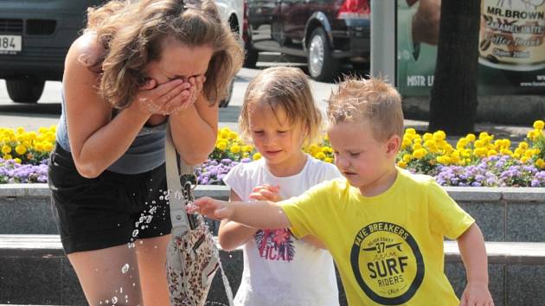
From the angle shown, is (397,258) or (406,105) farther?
(406,105)

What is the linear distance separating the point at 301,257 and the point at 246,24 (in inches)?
566

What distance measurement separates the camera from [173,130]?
367cm

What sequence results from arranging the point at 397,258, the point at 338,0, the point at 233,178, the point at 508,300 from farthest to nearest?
the point at 338,0, the point at 508,300, the point at 233,178, the point at 397,258

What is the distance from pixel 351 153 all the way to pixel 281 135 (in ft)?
1.69

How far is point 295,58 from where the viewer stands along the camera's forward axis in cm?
2062

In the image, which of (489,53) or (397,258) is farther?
(489,53)

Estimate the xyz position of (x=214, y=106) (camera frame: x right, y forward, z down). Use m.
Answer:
(-0.19, 3.73, -0.15)

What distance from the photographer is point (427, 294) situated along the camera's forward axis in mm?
3311

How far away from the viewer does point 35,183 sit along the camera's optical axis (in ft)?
20.2

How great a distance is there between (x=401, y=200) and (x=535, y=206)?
2460 mm

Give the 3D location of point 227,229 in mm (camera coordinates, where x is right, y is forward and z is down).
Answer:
(-149, 3781, 251)

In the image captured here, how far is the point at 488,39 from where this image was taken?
1195 cm

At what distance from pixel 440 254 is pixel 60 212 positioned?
1.27 meters

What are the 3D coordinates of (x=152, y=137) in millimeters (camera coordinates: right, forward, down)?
(-398, 3828, -50)

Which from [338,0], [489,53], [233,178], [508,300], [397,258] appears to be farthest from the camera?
[338,0]

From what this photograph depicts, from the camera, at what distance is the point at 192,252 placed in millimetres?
3613

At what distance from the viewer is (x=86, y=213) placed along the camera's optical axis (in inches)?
148

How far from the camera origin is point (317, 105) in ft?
13.1

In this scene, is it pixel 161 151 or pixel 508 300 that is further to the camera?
pixel 508 300

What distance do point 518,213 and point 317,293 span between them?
2.16m

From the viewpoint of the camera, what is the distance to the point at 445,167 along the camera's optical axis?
6.36m

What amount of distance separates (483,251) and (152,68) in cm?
109
